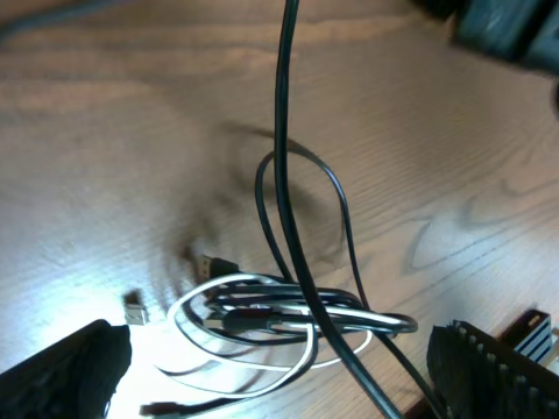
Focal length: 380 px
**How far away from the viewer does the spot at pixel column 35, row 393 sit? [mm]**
66 mm

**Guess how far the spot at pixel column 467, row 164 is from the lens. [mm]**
401 mm

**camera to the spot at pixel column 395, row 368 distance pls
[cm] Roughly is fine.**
39 cm

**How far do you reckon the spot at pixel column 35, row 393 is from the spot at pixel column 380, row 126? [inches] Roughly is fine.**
12 in

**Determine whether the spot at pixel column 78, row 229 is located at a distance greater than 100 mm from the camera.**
yep

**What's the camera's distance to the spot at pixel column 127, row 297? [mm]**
240 mm

